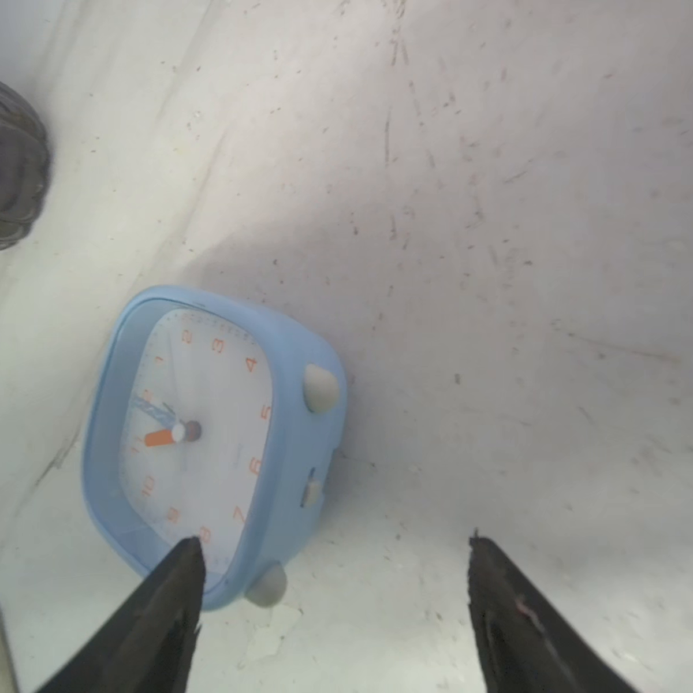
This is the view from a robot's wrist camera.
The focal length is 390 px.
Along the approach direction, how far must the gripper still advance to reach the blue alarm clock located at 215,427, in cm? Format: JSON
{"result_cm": 4.3}
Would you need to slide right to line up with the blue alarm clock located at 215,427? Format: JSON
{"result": false}
